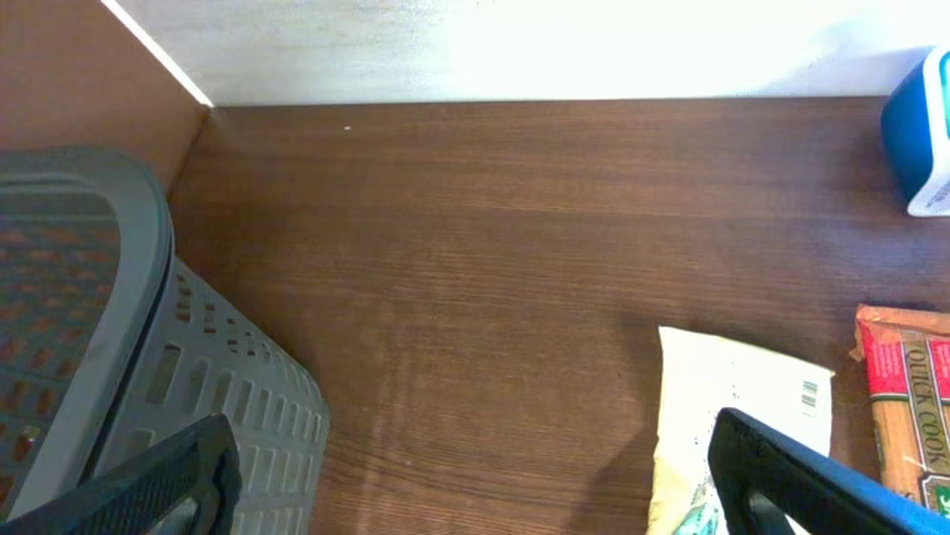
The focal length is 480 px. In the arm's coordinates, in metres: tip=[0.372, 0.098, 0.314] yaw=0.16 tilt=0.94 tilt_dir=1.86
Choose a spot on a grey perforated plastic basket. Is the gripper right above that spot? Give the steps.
Grey perforated plastic basket: at (210, 366)
Spot straight below the gripper: (544, 497)
Gap right in the image ≈ -0.160 m
Gap up in the image ≈ 0.053 m
Image right, in the arm's axes = (cos(yaw), sin(yaw)) = (cos(0.16), sin(0.16)) = (0.987, 0.159)
Image up, in the arm's axes = (-sin(yaw), cos(yaw)) = (-0.159, 0.987)
Move = gap right × image right + gap up × image up = -0.160 × (0.987, 0.159) + 0.053 × (-0.159, 0.987) = (-0.166, 0.027) m
Goal = tip + move = (0.372, 0.098) + (-0.166, 0.027) = (0.206, 0.125) m
Distance to move = √((-0.166)² + 0.027²) = 0.168 m
Lined up (within 0.02 m)? 0.168 ≥ 0.02, so no
